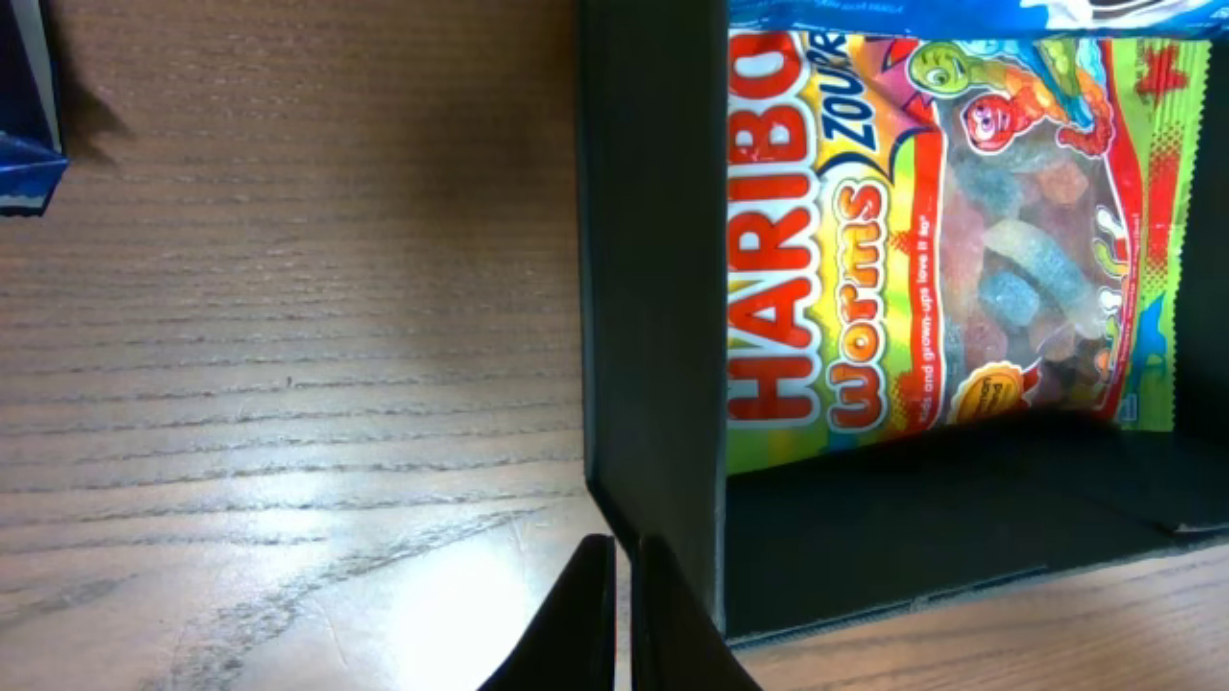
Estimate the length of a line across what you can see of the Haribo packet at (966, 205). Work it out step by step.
Actual size ≈ 10.5 cm
Edges: (965, 421), (968, 43)
Apparent size = √((968 − 965)² + (421 − 43)²) = 378 px
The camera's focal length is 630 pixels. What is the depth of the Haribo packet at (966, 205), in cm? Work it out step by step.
Depth = focal length × actual size / apparent size = 630 × 10.5 / 378 = 17.5 cm
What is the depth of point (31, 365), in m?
0.14
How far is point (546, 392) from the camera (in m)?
0.17
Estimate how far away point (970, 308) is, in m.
0.17
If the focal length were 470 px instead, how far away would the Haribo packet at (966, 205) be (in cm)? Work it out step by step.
Depth = focal length × actual size / apparent size = 470 × 10.5 / 378 = 13.1 cm
